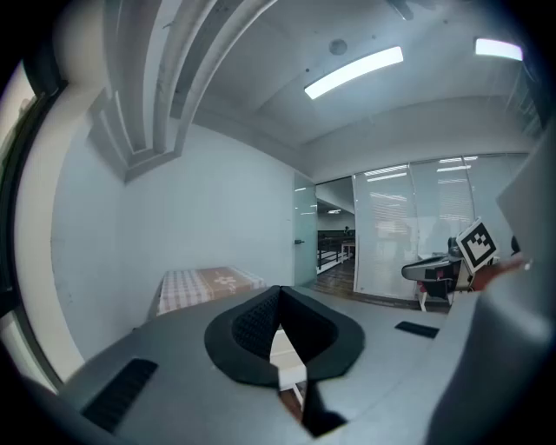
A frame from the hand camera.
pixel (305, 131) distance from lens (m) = 2.3
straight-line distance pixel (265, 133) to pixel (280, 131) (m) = 0.4
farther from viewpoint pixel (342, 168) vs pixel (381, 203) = pixel (342, 168)
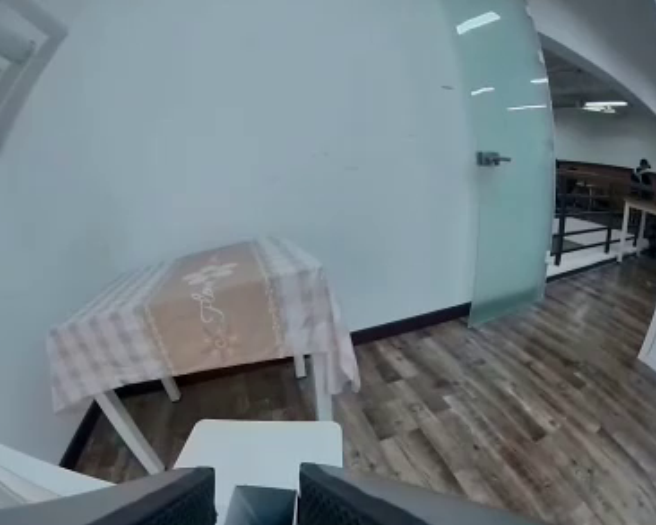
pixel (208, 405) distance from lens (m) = 1.1
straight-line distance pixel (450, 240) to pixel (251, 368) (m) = 1.4
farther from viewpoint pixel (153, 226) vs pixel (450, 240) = pixel (450, 240)
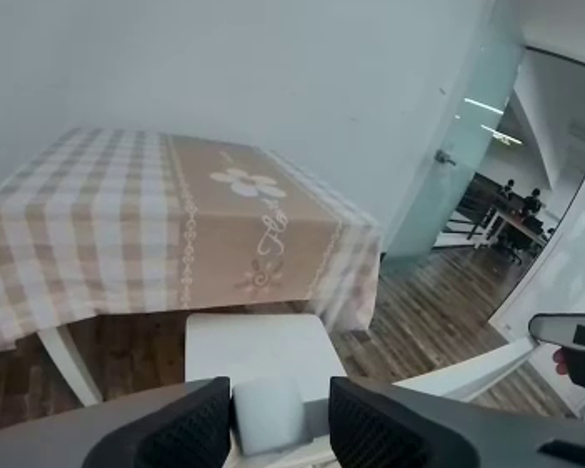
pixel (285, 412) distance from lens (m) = 0.1
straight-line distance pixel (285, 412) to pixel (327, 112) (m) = 1.3
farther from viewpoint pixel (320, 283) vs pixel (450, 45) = pixel (450, 45)
